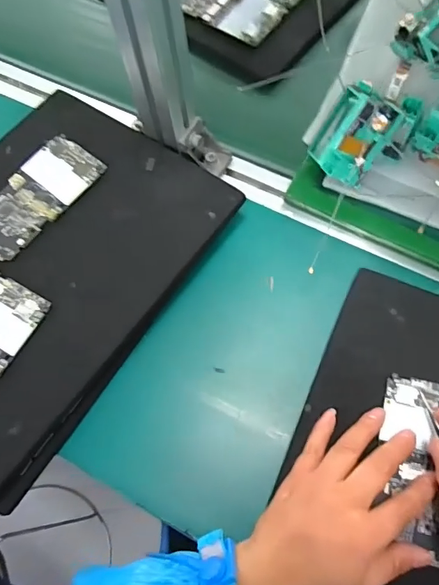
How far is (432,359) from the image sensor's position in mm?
358

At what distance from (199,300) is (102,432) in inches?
5.72

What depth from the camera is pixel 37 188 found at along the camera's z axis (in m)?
0.429

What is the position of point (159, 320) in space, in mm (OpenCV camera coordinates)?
(-55, 27, 395)

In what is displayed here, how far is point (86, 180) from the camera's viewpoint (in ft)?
1.414

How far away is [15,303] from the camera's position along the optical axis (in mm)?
381

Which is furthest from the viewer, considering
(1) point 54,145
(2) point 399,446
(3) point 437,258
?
(1) point 54,145

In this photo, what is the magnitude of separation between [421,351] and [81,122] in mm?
390

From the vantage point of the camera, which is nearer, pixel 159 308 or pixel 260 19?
pixel 159 308

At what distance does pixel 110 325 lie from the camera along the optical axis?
14.73 inches

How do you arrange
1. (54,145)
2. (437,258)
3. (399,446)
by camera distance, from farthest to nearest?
(54,145), (437,258), (399,446)

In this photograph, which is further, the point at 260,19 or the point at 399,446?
the point at 260,19

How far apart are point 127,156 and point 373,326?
0.281m

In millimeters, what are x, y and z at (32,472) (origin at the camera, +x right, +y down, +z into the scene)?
(-155, 150, 348)

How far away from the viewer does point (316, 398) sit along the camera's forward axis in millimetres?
351

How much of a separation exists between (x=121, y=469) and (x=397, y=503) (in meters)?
0.221

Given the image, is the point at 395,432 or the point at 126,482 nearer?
the point at 395,432

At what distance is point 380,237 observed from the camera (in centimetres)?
41.6

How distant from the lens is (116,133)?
45.3 centimetres

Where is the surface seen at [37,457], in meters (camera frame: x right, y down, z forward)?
(-0.150, 0.137, 0.348)

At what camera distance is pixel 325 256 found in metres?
0.418

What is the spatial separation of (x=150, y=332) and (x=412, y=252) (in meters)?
0.247

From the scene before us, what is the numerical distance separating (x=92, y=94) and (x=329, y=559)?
525 millimetres
